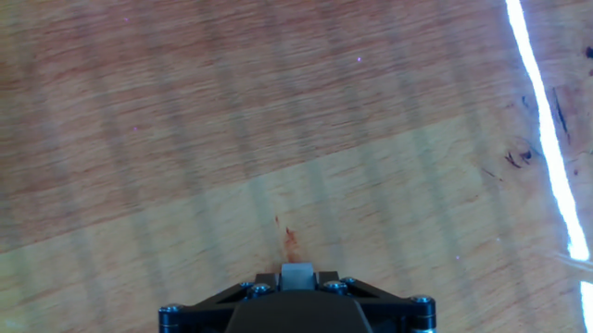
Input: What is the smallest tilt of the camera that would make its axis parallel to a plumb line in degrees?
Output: 5
